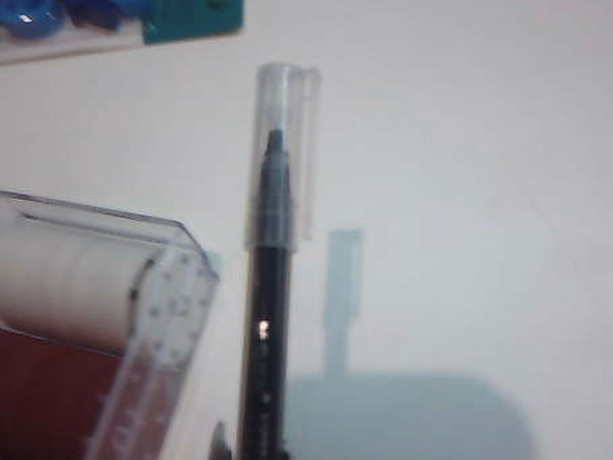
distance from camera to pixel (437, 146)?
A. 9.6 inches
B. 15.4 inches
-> A. 9.6 inches
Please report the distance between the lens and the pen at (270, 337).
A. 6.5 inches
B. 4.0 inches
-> B. 4.0 inches
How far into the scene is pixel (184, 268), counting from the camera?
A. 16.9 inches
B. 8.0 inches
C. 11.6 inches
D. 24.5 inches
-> B. 8.0 inches
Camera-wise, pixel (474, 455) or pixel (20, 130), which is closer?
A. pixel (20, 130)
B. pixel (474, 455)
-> B. pixel (474, 455)
